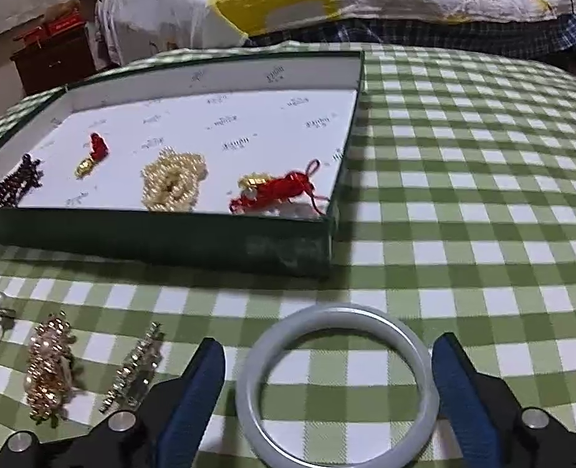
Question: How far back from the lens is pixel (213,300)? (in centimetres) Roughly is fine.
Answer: Roughly 16 centimetres.

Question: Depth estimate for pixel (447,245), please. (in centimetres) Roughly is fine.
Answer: Roughly 16 centimetres.

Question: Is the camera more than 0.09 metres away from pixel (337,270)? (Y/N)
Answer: Y.

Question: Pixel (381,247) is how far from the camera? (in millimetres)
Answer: Roughly 169 millimetres.

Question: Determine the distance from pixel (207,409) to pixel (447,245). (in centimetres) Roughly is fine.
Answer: Roughly 13 centimetres.

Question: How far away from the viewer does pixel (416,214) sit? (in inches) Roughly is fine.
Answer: Roughly 7 inches.

